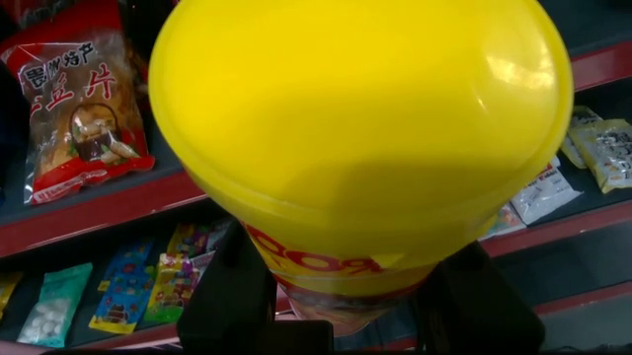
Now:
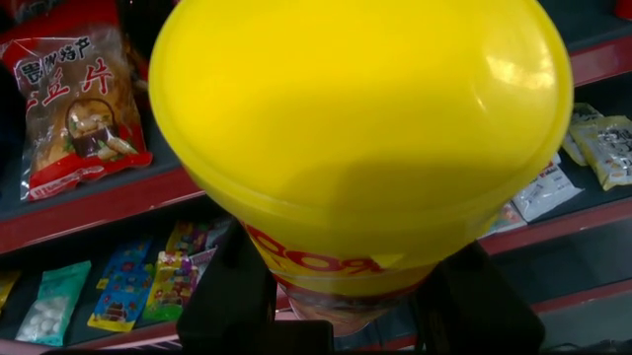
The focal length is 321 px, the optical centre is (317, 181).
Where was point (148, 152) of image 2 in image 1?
[151, 155]
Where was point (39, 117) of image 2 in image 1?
[42, 122]
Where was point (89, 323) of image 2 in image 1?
[90, 325]
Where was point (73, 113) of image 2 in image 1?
[77, 118]
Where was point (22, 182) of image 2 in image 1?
[26, 186]
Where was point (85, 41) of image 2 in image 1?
[89, 47]
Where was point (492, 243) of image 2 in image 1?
[492, 245]
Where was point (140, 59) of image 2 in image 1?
[143, 64]
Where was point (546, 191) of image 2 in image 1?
[545, 194]
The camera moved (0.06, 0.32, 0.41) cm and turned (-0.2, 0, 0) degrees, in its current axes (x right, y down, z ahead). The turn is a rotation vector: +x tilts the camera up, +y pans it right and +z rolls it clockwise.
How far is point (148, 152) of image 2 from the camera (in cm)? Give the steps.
Same point in image 1: (151, 155)
Lens distortion: small
Without the rotation = (151, 155) rotated by (0.2, 0, 0) degrees = (151, 154)
Parallax in x = 151 - 148 = 3 px, too small to triangulate
Estimated depth ≈ 38.7 cm
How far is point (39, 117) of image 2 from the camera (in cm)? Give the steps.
Same point in image 1: (42, 122)
Lens distortion: small
Without the rotation = (42, 122) rotated by (0.2, 0, 0) degrees = (42, 121)
Parallax in y = 121 - 117 = 4 px, too small to triangulate
Estimated depth ≈ 40.3 cm
